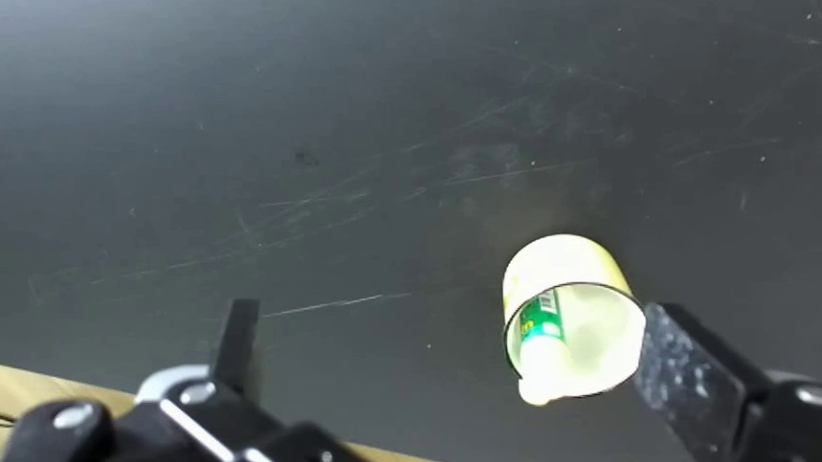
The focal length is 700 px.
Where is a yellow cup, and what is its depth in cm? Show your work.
Location: (558, 260)
Endpoints: (554, 234), (588, 395)
Span in the image = √((588 - 554)² + (395 - 234)²) = 165 px
Actual span ≈ 11.8 cm
Depth = focal length × actual span / span in the image = 700 × 11.8 / 165 = 50.1 cm
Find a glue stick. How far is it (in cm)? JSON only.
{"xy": [542, 329], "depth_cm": 47.6}
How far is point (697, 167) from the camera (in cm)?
49.5
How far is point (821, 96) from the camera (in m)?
0.462
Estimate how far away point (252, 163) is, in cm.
55.1
